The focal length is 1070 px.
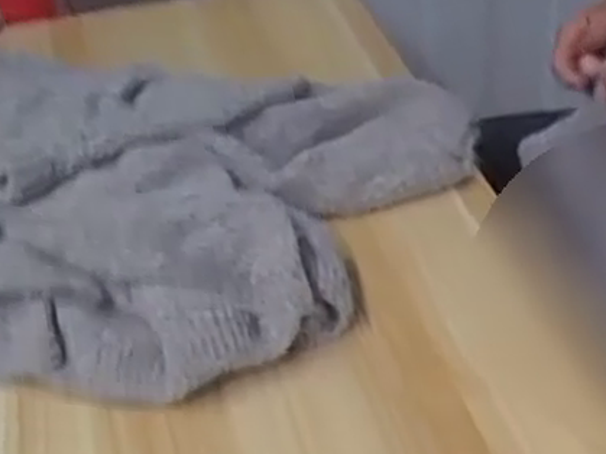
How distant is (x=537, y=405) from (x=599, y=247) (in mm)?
207

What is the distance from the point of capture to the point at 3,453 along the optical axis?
2.260ft

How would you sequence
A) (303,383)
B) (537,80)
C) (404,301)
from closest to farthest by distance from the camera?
(303,383)
(404,301)
(537,80)

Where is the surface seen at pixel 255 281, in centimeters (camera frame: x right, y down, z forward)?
(-3.4, 3.8, 75.1)

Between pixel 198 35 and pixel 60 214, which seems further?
pixel 198 35

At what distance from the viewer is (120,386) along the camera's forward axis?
696 mm

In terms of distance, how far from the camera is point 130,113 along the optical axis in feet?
2.837

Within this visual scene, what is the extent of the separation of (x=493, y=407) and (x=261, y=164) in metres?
0.264

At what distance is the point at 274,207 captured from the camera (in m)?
0.760

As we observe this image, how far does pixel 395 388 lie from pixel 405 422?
3.2cm

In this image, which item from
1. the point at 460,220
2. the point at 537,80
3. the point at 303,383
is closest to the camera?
the point at 303,383

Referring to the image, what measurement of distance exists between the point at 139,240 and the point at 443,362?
0.230m

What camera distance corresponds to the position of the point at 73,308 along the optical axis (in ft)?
2.451

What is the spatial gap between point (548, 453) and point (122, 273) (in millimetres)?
313

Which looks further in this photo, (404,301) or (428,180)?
(428,180)

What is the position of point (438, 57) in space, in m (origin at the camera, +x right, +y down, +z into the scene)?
(0.179, -0.223, 1.420)

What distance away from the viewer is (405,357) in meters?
0.731

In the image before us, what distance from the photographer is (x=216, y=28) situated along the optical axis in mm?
1180

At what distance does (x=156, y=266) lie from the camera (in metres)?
0.734

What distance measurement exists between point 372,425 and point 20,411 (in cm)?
23.2

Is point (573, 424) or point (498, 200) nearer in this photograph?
point (573, 424)

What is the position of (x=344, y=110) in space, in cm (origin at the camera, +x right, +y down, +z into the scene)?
(3.6, -10.0, 92.6)

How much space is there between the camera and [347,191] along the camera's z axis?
0.853 meters
